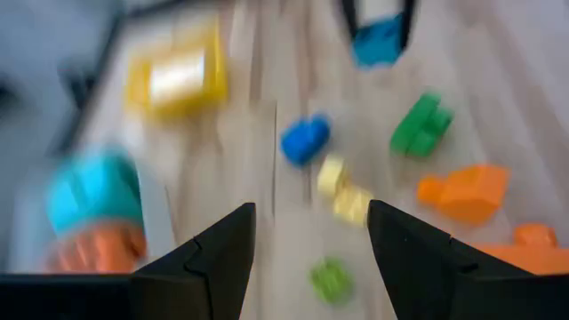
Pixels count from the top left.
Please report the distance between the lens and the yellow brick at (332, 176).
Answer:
Close to 0.286 metres.
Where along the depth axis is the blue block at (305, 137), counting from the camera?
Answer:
0.316 metres, roughly.
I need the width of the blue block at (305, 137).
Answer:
I'd put it at 0.043 metres.
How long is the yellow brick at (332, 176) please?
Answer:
0.040 metres end to end.
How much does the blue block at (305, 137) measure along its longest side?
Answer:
About 0.064 metres.
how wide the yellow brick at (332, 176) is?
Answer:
Just about 0.028 metres.
